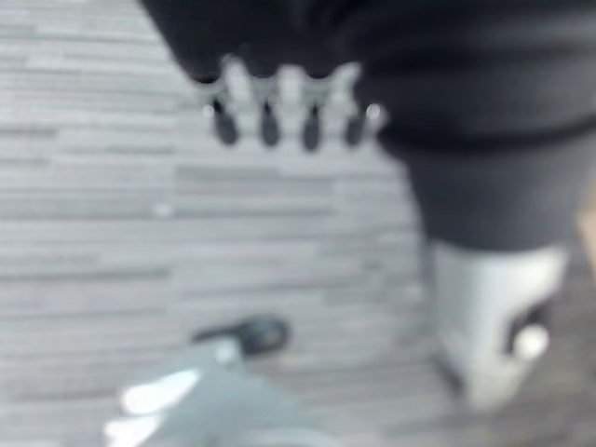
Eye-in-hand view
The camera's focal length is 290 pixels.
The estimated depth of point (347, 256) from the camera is 54 cm.
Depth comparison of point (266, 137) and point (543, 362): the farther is point (543, 362).
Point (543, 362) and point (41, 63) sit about 128 cm from each other.
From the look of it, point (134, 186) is 53 cm from the camera.
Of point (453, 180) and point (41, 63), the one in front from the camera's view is point (453, 180).
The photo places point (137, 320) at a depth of 46 cm.
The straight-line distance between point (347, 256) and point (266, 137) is 42 cm.
